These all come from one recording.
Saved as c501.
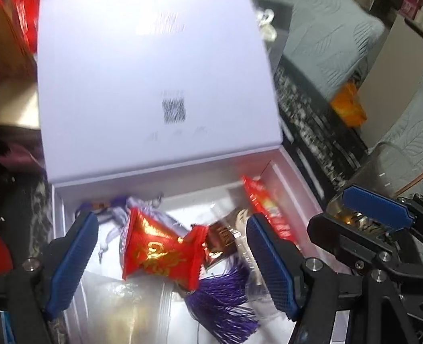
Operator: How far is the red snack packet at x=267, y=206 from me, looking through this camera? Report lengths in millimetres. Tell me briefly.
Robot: Depth: 241 mm.
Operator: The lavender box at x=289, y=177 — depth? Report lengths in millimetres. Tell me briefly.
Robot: Approximately 246 mm.
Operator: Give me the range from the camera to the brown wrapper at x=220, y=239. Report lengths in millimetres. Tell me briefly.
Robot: Looks like 224 mm.
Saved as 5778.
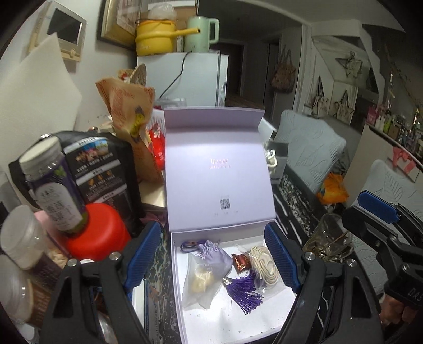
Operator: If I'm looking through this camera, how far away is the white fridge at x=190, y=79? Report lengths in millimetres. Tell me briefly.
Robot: 768 mm from the camera.
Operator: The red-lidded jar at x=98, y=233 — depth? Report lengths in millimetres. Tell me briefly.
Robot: The camera is 163 mm from the red-lidded jar at x=98, y=233.
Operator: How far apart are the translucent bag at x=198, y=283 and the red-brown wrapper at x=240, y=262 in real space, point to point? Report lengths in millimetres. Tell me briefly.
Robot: I'd say 93 mm.
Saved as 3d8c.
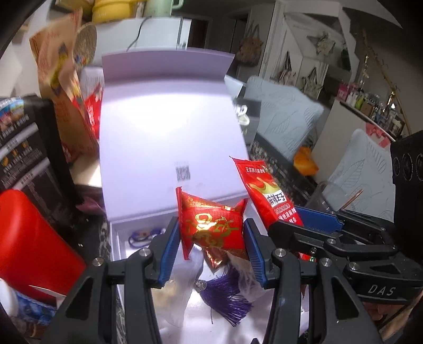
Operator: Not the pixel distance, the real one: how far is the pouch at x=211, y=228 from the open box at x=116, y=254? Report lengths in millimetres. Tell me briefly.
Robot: Somewhere around 140 mm.
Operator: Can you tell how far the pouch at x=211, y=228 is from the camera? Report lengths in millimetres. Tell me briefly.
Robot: Maybe 98 mm.
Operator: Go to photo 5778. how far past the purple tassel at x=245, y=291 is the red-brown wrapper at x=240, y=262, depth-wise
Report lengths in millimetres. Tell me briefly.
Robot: 46 mm, approximately.
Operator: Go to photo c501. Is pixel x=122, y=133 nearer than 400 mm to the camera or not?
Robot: Yes.
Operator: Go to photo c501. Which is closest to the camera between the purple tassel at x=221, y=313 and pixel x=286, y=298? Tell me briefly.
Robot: That would be pixel x=286, y=298.
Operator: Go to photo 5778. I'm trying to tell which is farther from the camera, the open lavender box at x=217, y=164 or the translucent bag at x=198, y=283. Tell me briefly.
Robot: I'd go with the open lavender box.
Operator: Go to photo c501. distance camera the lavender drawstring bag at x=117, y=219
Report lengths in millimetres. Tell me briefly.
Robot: Somewhere near 212 mm.
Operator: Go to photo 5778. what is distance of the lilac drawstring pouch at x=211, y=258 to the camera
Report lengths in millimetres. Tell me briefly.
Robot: I'd estimate 271 mm.
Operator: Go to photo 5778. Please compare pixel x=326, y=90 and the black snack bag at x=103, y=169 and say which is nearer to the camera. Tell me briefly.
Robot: The black snack bag at x=103, y=169 is in front.
